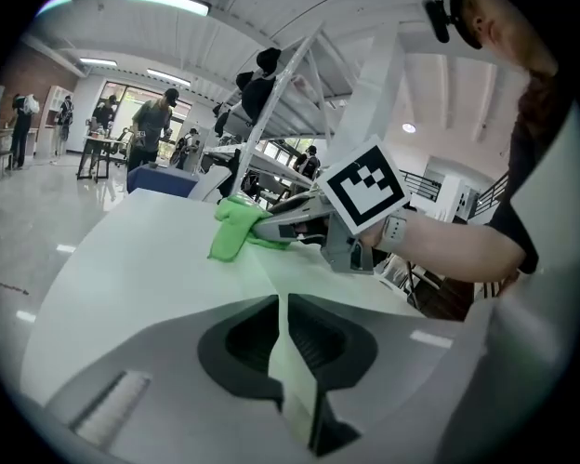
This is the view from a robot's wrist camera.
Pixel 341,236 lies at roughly 0.146 m from the camera.
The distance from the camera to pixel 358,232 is 0.124 m.
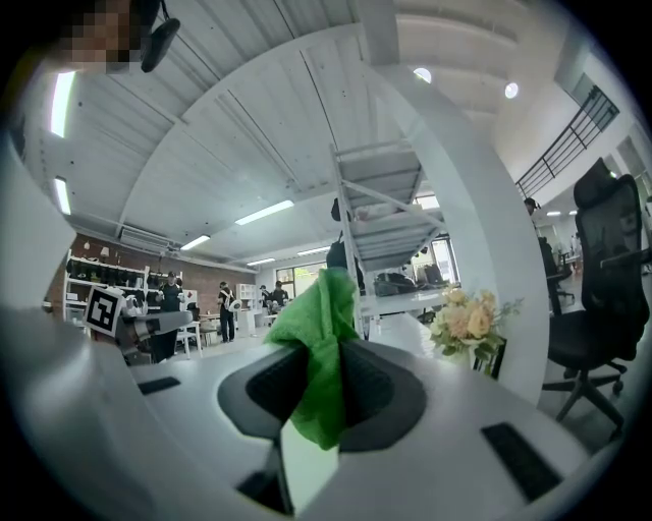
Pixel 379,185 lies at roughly 1.073 m from the camera.
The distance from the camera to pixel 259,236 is 3.931 m.
